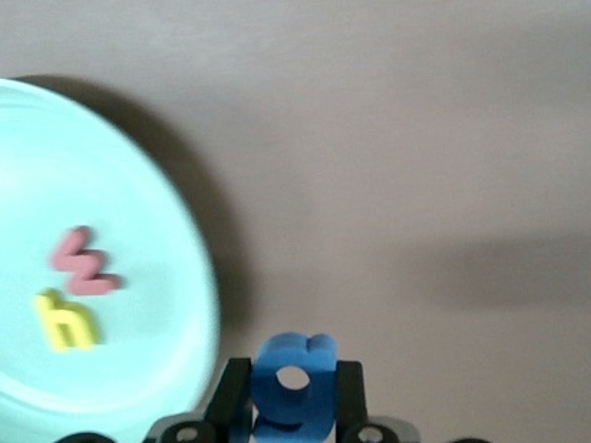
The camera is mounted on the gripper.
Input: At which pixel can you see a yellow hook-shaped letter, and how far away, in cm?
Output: (66,321), 28.9 centimeters
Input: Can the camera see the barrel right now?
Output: no
